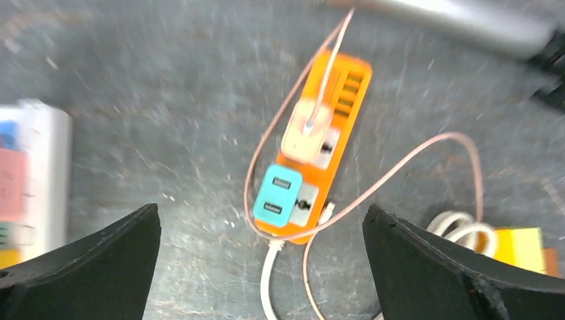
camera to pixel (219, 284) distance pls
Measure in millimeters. 304 millimeters
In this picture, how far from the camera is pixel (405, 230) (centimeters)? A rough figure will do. 11 centimeters
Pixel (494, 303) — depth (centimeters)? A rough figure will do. 7 centimeters
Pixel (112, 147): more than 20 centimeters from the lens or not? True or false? true
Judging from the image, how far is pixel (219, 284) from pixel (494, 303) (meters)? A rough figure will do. 0.27 meters
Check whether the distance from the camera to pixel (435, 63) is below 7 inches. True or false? false
